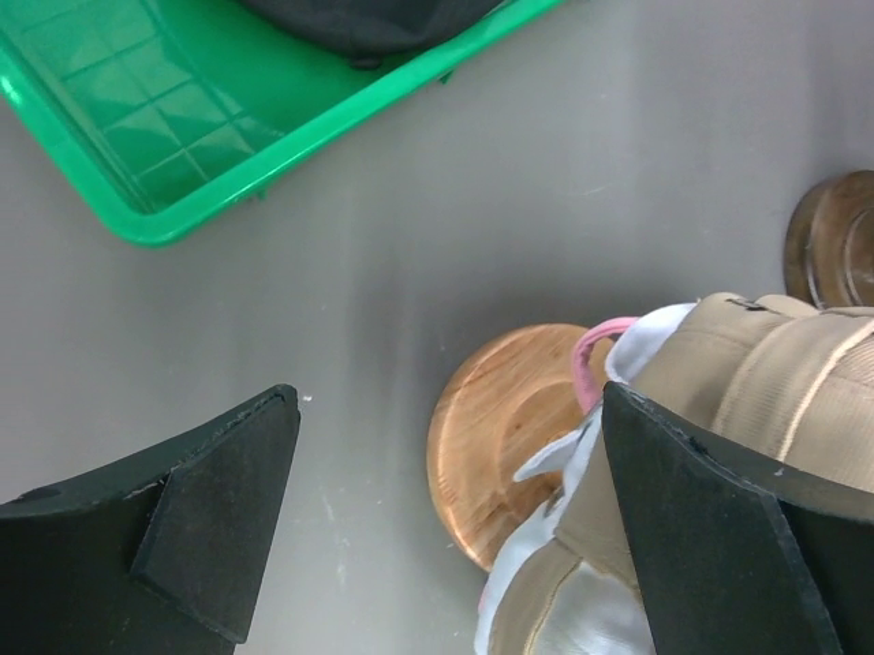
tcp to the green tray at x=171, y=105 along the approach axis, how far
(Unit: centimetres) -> 17.3 cm along the approach axis.
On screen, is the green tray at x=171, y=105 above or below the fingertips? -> The green tray at x=171, y=105 appears above the fingertips in the photo.
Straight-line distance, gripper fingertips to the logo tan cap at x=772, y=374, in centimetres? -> Distance is 8.2 cm.
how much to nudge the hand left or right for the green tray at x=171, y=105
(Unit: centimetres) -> That's 13.9 cm to the left.
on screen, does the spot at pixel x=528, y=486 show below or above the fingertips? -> In the picture, the spot at pixel x=528, y=486 is below the fingertips.
